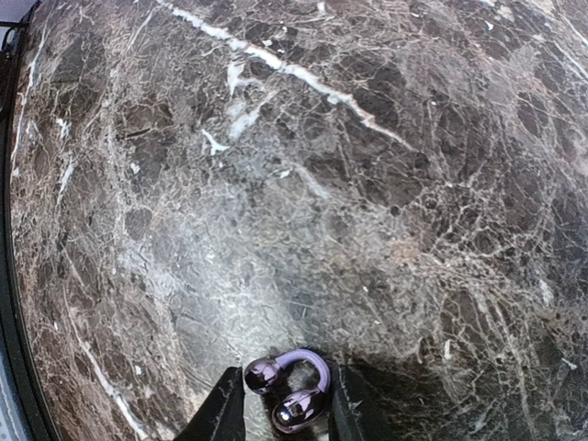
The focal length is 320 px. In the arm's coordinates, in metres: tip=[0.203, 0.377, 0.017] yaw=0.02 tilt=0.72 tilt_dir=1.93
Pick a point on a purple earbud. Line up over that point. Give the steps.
Purple earbud: pixel (295, 413)
Where the gripper would land: (290, 377)
Error right in the picture ≈ 0.004 m
Error up in the picture ≈ -0.009 m
Picture right, in the arm's axes = (cos(yaw), sin(yaw)) = (cos(0.02), sin(0.02)) = (1.000, 0.020)
Picture up, in the arm's axes = (-sin(yaw), cos(yaw)) = (-0.020, 1.000)
Move = error right × picture right + error up × picture up = 0.004 × (1.000, 0.020) + (-0.009) × (-0.020, 1.000) = (0.004, -0.009) m
Target = tip + move = (0.203, 0.377) + (0.004, -0.009) = (0.207, 0.368) m
Distance to move = √(0.004² + (-0.009)²) = 0.010 m
Lined up already (within 0.02 m)? 0.010 < 0.02, so yes
